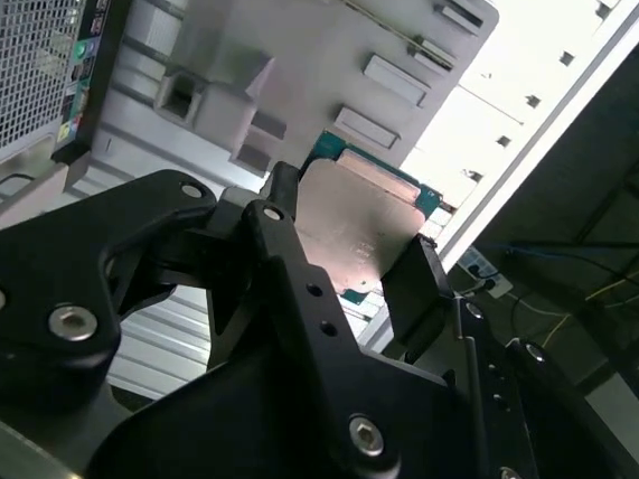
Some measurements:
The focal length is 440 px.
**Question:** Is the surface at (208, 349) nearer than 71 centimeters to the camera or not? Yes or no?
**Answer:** yes

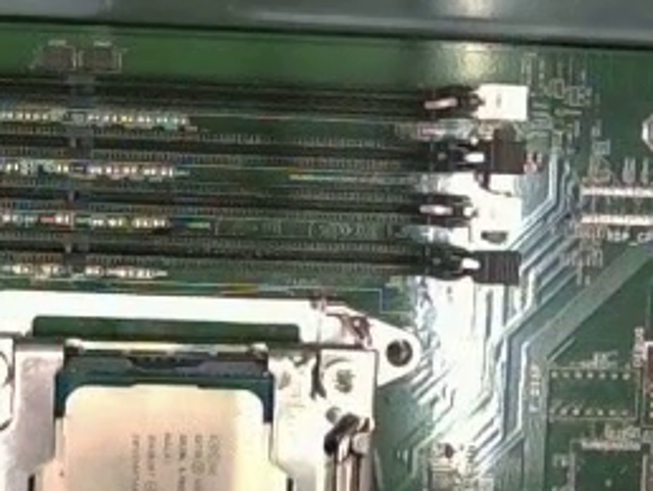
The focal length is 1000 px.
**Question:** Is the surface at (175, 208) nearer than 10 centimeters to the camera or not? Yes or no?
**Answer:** no

